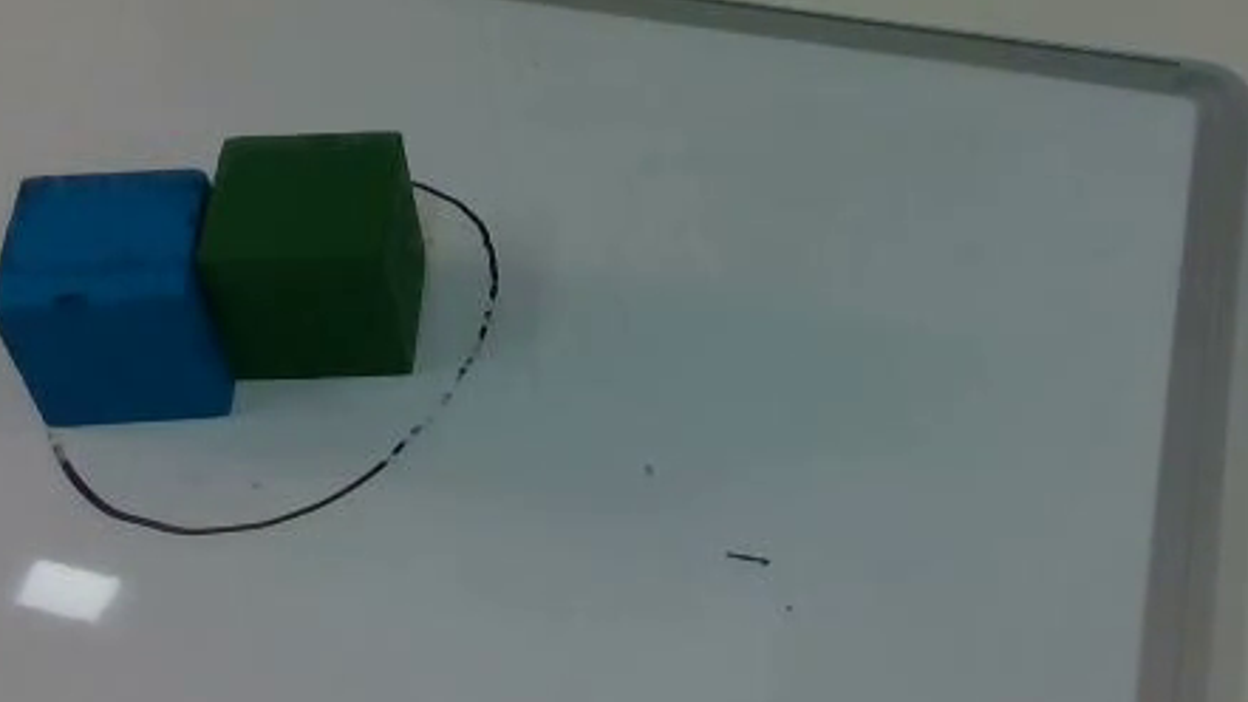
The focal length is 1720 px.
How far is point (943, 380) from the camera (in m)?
0.484
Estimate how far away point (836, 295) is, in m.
0.505
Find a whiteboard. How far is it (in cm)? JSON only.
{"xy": [841, 389], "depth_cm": 48.2}
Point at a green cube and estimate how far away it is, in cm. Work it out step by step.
Position in the image: (312, 256)
Edges: (308, 134), (316, 377)
Apparent size = √((316 − 308)² + (377 − 134)²) = 243 px
Real size ≈ 6.7 cm
Depth = focal length × real size / apparent size = 1720 × 6.7 / 243 = 47.4 cm
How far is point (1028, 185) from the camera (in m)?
0.535
